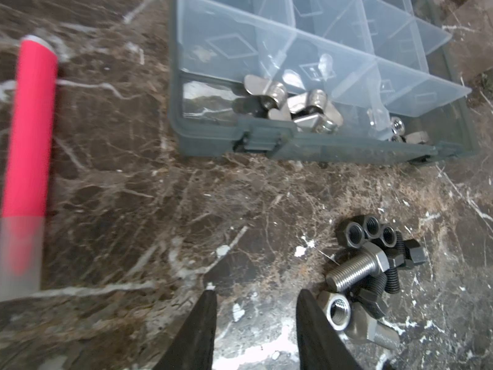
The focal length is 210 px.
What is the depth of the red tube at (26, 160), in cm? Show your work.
Physical size ≈ 13.2 cm
Edge pixels: (15, 298), (37, 37)
Size in pixels = sqrt((37 - 15)^2 + (298 - 37)^2) = 262 px
Distance = focal length * physical size / size in pixels = 210 * 13.2 / 262 = 10.6 cm
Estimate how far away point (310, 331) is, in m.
0.071
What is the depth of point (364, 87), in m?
0.170
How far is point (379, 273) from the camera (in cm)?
17.1
